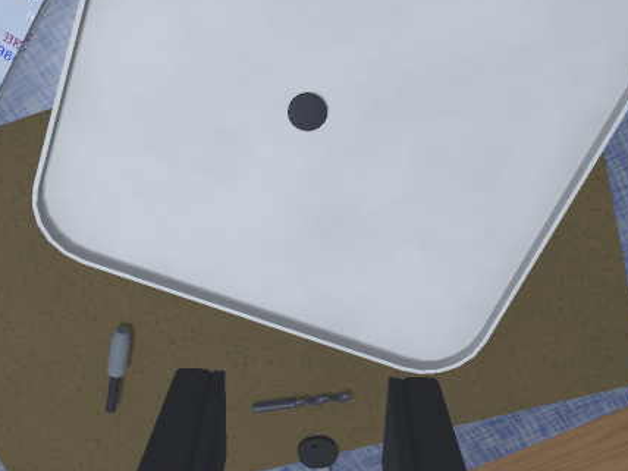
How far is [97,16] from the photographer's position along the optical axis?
35.5 centimetres

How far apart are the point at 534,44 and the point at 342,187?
0.114 meters

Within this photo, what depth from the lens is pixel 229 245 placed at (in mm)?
413

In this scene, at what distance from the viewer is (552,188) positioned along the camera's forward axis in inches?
15.50

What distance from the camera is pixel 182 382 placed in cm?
15.4

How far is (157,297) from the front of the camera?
433 mm

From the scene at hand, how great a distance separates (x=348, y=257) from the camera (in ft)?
1.362

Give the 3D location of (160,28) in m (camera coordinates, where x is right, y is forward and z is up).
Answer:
(-0.071, 0.358, 0.096)

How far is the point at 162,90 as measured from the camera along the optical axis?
0.372 meters

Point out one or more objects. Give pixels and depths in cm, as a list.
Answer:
- plug (116, 364): 44.2 cm
- tray (411, 53): 36.2 cm
- coin (307, 112): 37.4 cm

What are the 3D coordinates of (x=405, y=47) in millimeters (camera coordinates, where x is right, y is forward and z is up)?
(43, 360, 87)

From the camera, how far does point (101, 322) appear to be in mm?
442
